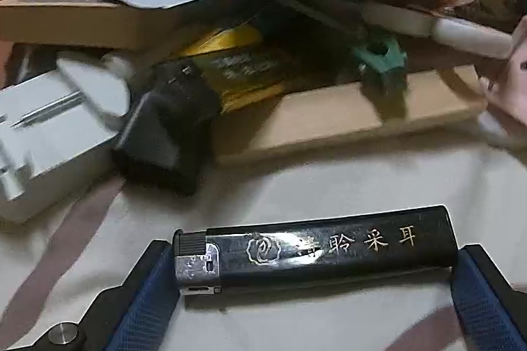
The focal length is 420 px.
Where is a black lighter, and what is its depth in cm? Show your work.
Pixel: (325, 246)
Edge pixels: (312, 220), (318, 282)
Size in pixels = √((318 - 312)² + (282 - 220)²) = 62 px
Real size ≈ 1.7 cm
Depth = focal length × real size / size in pixels = 420 × 1.7 / 62 = 11.5 cm
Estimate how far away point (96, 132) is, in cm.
11.8
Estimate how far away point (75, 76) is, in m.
0.13
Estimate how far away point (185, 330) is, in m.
0.10
